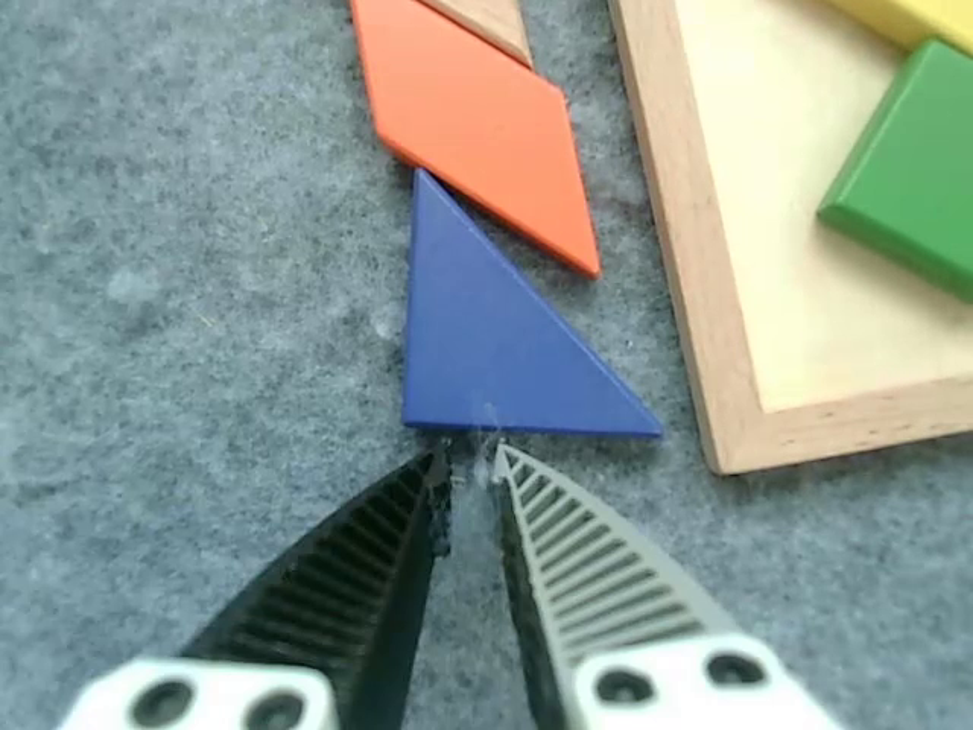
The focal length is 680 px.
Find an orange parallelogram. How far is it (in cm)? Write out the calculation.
Position in the image: (467, 114)
Edge pixels: (447, 182), (521, 65)
Size in the image = sqrt((521 - 447)^2 + (182 - 65)^2) = 138 px
Actual size ≈ 2.5 cm
Depth = focal length * actual size / size in the image = 680 * 2.5 / 138 = 12.3 cm
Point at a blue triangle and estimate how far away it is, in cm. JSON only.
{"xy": [494, 361], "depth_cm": 12.3}
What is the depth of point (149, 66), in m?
0.139
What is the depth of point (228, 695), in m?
0.071
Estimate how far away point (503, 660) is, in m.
0.130
